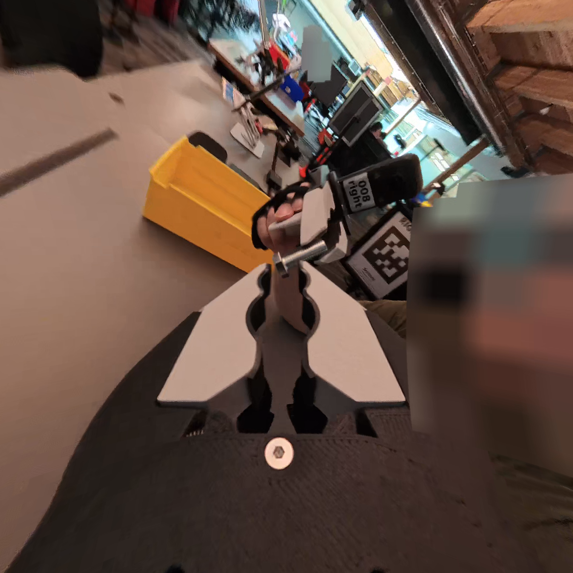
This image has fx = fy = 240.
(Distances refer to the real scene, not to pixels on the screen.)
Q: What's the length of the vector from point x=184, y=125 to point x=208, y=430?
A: It's about 105.3 centimeters.
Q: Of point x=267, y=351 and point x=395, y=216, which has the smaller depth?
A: Point x=267, y=351 is closer.
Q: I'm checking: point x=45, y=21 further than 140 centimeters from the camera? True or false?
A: false
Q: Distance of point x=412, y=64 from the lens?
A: The camera is 479.9 centimeters from point x=412, y=64.
